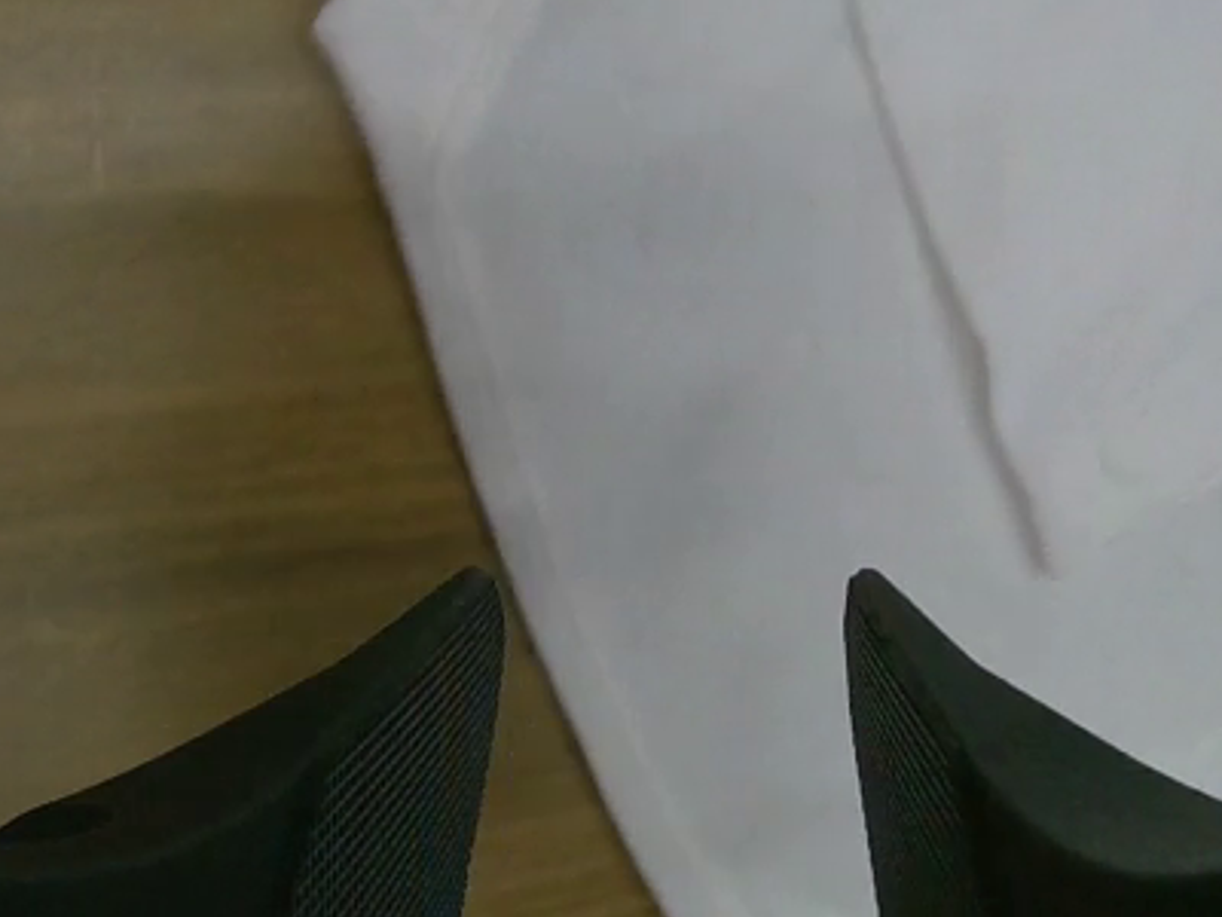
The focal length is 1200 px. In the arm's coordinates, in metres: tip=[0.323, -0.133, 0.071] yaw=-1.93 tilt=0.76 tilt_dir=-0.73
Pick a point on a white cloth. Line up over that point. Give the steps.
White cloth: pixel (698, 319)
Going straight down, the gripper lands at: (565, 498)
Error right in the image ≈ 0.024 m
Error up in the image ≈ 0.030 m
Image right, in the arm's axes = (cos(yaw), sin(yaw)) = (cos(-1.93), sin(-1.93)) = (-0.352, -0.936)
Image up, in the arm's axes = (-sin(yaw), cos(yaw)) = (0.936, -0.352)
Move = error right × image right + error up × image up = 0.024 × (-0.352, -0.936) + 0.030 × (0.936, -0.352) = (0.020, -0.033) m
Goal = tip + move = (0.323, -0.133) + (0.020, -0.033) = (0.343, -0.166) m
Distance to move = √(0.020² + (-0.033)²) = 0.039 m
Already lined up (within 0.02 m)? 0.039 ≥ 0.02, so no
